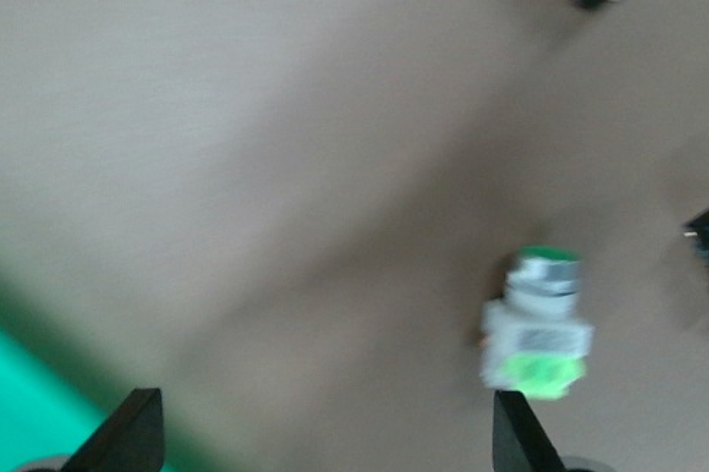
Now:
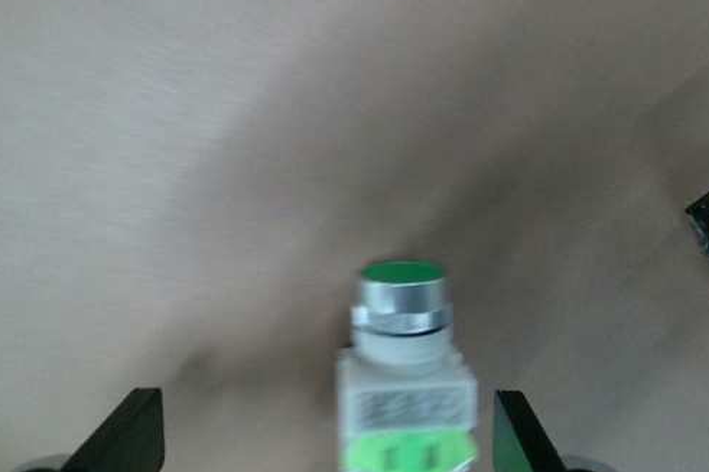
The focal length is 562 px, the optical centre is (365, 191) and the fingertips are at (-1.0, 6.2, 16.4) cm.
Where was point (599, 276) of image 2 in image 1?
[621, 267]
